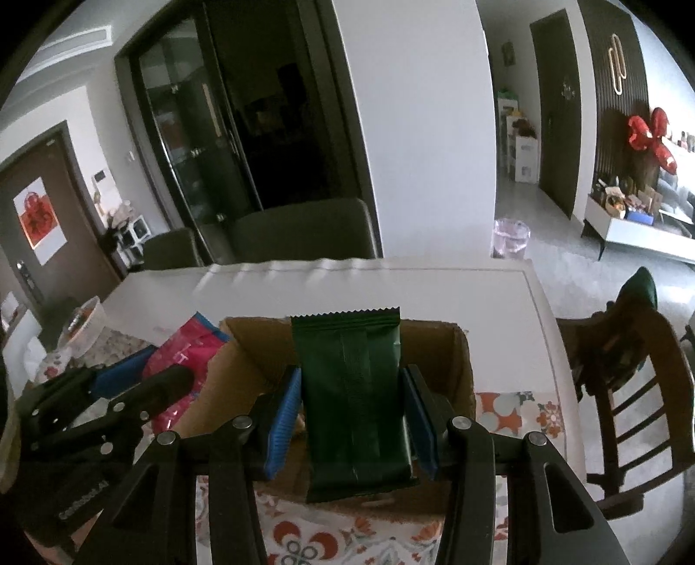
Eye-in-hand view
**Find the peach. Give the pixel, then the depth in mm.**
Not in view.

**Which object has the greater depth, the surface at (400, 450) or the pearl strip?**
Pearl strip not visible.

**How far off is the surface at (441, 344) from the surface at (163, 317) in mm?**
654

**camera to the dark green snack packet distance pls
In mm, please.**
110

